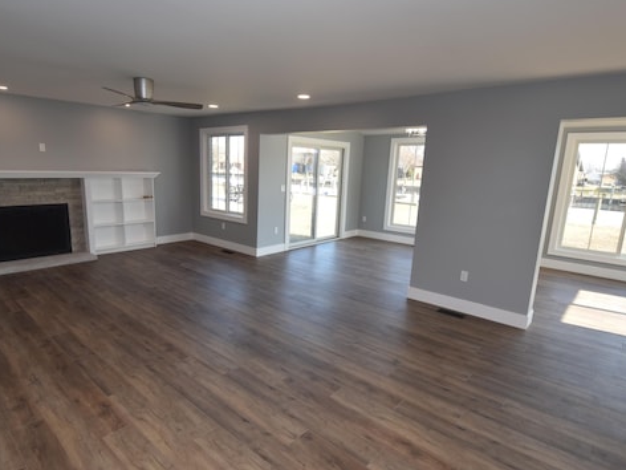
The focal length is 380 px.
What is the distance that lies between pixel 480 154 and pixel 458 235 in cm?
91

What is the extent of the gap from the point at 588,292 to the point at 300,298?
409 centimetres

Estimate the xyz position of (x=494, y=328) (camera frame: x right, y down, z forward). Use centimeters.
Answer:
(190, 100, 417)

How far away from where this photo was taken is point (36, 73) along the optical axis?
3678mm

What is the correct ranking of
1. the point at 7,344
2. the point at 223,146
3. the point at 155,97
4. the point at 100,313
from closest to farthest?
the point at 7,344, the point at 100,313, the point at 155,97, the point at 223,146

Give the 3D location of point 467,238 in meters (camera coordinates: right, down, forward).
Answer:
(1.72, 0.04, 4.43)

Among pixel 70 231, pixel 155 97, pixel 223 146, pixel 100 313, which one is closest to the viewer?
pixel 100 313

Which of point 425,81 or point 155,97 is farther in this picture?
point 155,97

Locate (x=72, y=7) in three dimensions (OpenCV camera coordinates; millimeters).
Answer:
(-1366, -1287, 2067)

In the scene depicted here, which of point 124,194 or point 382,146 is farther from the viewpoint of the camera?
point 382,146

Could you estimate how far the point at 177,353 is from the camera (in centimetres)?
318

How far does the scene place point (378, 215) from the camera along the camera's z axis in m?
8.75

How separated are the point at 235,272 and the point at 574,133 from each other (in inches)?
231

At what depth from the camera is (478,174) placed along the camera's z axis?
14.1 ft

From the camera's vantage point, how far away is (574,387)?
315 cm

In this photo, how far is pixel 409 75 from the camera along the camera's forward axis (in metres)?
3.54

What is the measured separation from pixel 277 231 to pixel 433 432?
4899 millimetres

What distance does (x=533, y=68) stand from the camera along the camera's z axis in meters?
3.31

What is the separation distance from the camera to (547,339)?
158 inches

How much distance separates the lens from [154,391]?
8.69ft

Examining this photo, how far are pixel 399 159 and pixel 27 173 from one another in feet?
22.6

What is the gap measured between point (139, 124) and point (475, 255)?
19.0 feet

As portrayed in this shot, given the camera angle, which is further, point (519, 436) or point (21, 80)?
point (21, 80)
